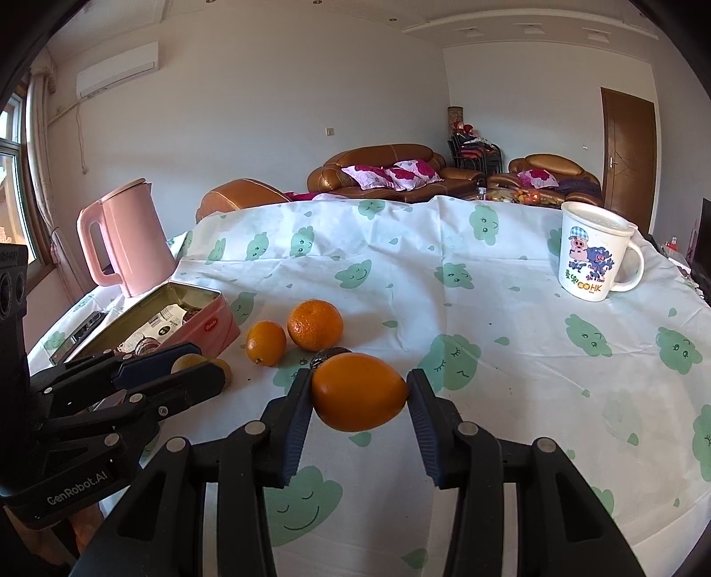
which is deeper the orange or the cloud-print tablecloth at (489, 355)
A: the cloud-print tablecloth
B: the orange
A
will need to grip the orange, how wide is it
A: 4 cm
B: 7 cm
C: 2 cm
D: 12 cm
A
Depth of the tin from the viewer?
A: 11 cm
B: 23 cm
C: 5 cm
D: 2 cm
B
